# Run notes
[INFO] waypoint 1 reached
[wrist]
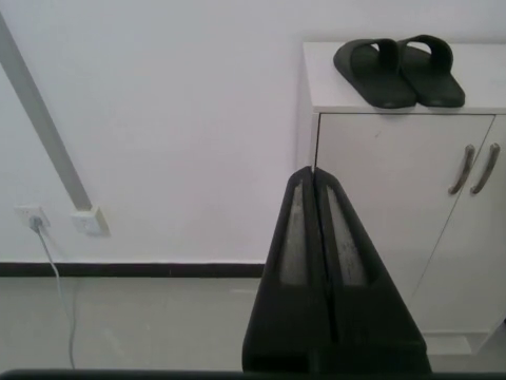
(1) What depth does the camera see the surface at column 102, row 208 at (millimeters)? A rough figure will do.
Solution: 977 mm.
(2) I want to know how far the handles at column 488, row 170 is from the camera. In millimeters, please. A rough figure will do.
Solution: 502 mm.
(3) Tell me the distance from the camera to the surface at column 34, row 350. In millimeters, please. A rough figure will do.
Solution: 1009 mm.
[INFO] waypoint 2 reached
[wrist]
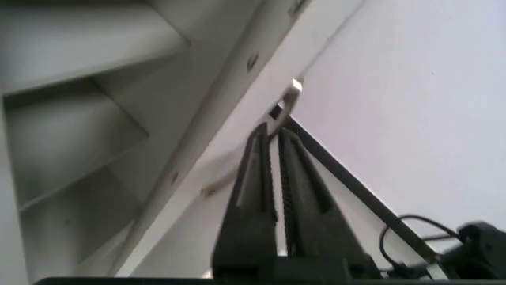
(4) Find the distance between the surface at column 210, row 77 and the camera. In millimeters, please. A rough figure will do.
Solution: 288 mm.
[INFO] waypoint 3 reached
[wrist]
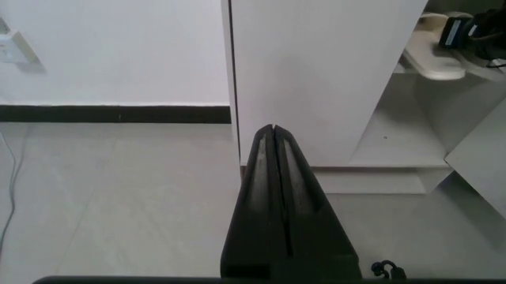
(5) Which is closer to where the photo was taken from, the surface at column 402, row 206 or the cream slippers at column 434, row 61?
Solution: The cream slippers at column 434, row 61.
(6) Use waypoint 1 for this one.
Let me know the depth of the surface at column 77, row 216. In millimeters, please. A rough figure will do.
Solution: 961 mm.
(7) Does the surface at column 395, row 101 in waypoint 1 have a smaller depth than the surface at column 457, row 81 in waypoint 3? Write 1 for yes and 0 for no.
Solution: 1
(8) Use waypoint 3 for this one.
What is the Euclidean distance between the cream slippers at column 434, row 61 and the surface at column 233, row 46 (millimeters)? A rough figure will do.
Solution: 323 mm.
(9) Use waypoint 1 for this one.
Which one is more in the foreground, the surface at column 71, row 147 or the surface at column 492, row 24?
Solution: The surface at column 492, row 24.
